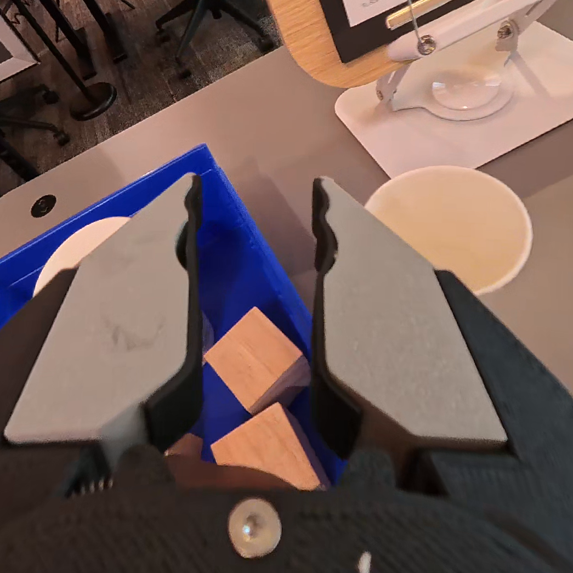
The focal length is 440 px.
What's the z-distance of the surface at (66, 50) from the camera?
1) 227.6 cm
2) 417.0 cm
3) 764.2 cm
1
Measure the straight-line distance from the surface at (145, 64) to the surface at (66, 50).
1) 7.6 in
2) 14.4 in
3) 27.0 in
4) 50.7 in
3
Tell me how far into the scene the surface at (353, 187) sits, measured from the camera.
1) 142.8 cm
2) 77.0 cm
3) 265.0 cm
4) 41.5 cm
4
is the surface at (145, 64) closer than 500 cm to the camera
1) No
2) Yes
2
